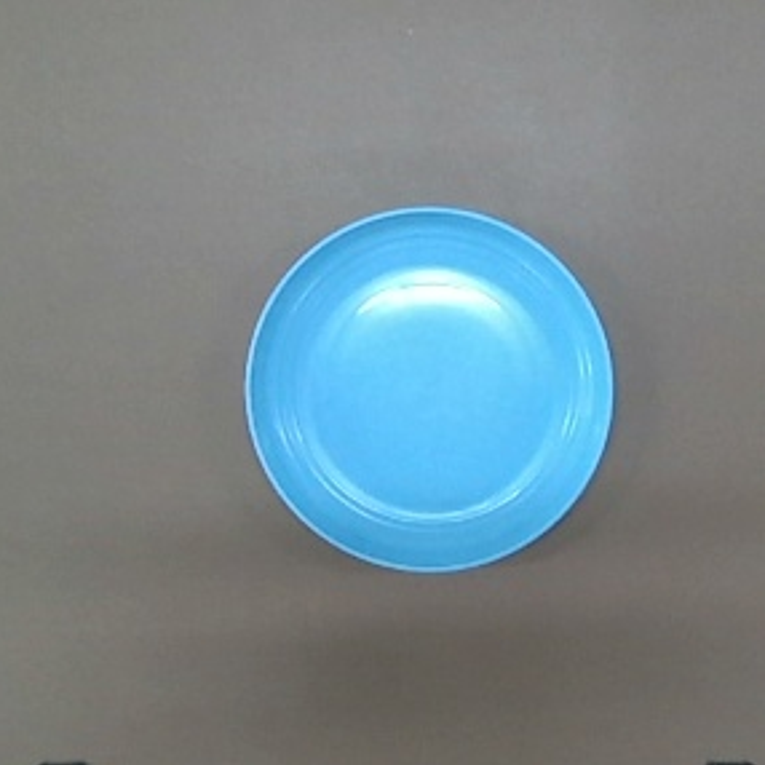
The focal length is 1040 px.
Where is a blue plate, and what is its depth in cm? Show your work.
Pixel: (431, 362)
Endpoints: (247, 390), (611, 390)
Span in the image = 611 − 247 = 364 px
Actual span ≈ 19.5 cm
Distance = focal length × actual span / span in the image = 1040 × 19.5 / 364 = 55.7 cm
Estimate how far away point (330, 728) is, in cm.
59.8
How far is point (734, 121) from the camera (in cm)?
56.7
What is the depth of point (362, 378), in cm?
57.2
